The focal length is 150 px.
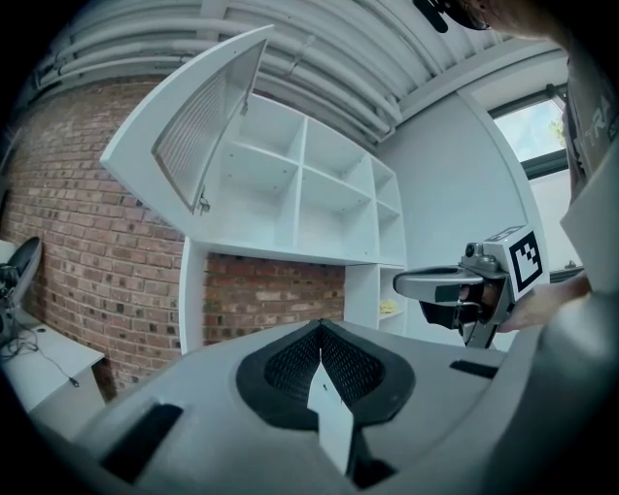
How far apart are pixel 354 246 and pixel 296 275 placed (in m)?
0.334

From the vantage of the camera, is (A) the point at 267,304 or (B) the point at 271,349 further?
(A) the point at 267,304

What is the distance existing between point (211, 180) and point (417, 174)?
4.540 ft

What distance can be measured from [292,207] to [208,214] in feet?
0.894

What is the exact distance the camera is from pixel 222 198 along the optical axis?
54.0 cm

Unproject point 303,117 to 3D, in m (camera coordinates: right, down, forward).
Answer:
(-0.031, -0.594, 0.543)

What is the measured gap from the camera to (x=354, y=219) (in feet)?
2.520

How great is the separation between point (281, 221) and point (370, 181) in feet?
1.702

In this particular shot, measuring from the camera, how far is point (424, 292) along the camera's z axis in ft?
0.449

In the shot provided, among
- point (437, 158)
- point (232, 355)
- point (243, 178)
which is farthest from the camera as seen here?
point (437, 158)

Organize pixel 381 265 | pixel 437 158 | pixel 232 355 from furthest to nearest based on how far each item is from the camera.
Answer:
1. pixel 437 158
2. pixel 381 265
3. pixel 232 355

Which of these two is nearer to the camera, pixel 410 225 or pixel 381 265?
pixel 381 265

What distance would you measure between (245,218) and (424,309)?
634 millimetres

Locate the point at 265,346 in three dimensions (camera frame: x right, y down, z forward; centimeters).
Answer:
(-2.5, 5.5, 7.1)

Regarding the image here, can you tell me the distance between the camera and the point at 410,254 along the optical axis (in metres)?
1.010

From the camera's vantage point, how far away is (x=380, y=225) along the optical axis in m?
0.917

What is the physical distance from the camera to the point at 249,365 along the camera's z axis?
55 mm

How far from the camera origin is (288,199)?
0.536 meters

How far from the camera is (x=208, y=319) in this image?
0.522 m

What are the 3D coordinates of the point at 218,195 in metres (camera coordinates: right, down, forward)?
(-0.364, -0.207, 0.517)

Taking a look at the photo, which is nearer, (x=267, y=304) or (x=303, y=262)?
(x=267, y=304)

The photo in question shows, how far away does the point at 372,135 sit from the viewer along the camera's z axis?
1135 mm

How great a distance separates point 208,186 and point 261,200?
0.970 ft
